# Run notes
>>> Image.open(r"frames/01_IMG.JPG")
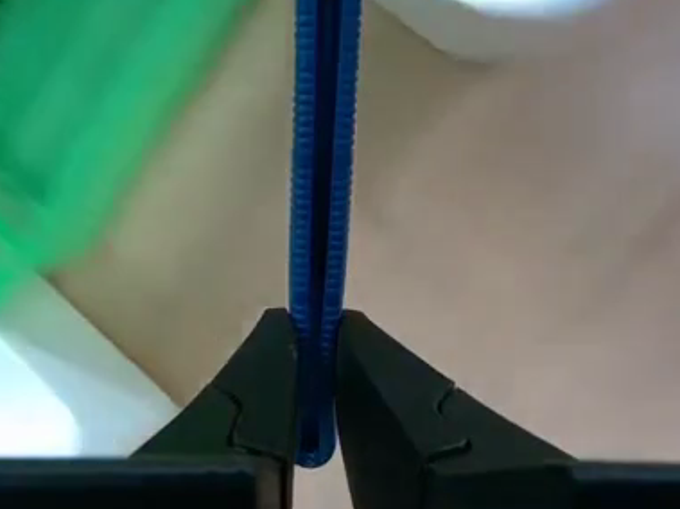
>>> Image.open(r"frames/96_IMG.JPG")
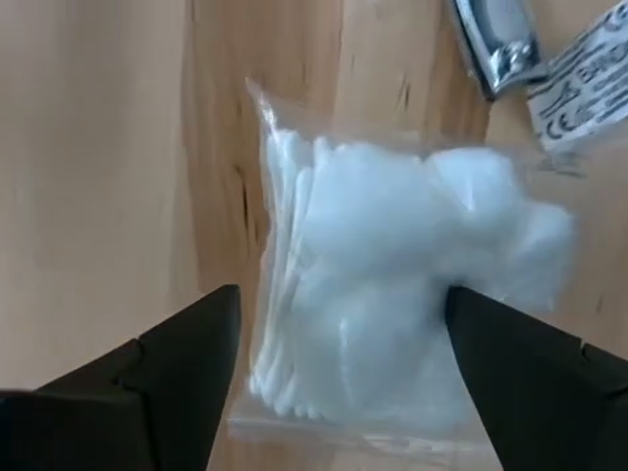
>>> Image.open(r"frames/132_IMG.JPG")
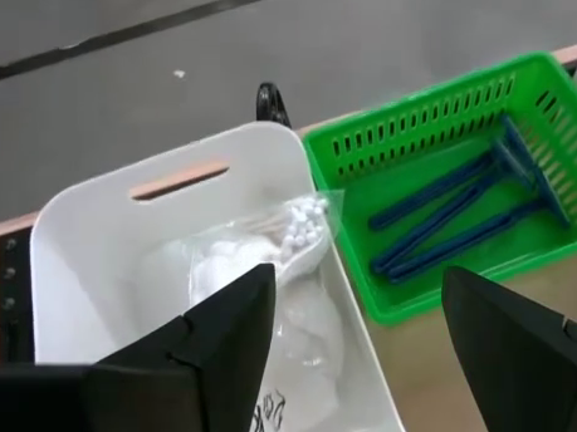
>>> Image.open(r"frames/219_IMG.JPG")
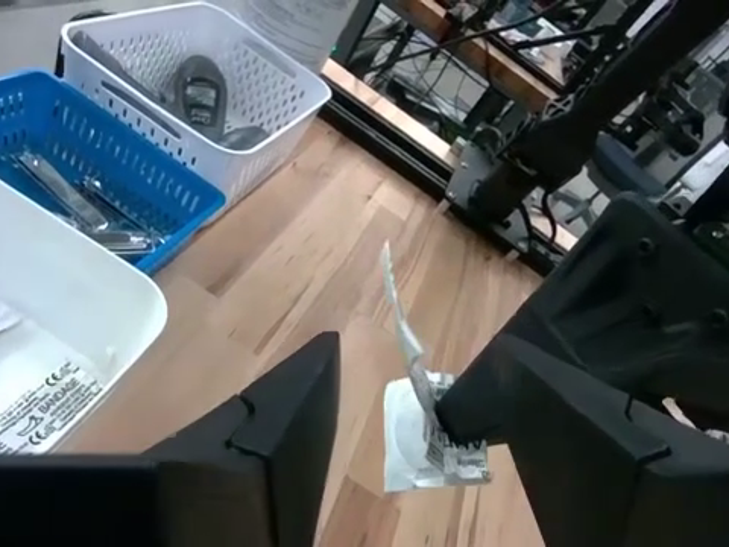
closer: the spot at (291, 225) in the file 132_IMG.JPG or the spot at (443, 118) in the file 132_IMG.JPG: the spot at (291, 225) in the file 132_IMG.JPG
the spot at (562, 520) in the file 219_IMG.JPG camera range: 0.075 metres
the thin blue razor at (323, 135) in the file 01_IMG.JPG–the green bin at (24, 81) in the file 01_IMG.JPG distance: 0.194 metres
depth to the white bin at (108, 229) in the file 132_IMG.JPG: 0.238 metres
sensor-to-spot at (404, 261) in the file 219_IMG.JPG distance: 0.502 metres
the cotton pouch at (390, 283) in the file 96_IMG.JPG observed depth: 0.101 metres
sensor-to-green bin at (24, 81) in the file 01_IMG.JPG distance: 0.223 metres
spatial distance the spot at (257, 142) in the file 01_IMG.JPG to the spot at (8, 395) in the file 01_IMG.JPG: 0.154 metres
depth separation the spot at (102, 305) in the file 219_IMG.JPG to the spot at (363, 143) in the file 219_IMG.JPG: 0.368 metres
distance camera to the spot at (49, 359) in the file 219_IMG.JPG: 0.264 metres
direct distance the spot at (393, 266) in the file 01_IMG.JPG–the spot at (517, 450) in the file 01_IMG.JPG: 0.146 metres
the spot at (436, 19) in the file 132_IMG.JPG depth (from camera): 1.405 metres
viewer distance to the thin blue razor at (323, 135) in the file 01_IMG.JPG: 0.086 metres
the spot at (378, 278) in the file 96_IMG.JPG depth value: 0.101 metres
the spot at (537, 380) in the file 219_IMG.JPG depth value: 0.082 metres
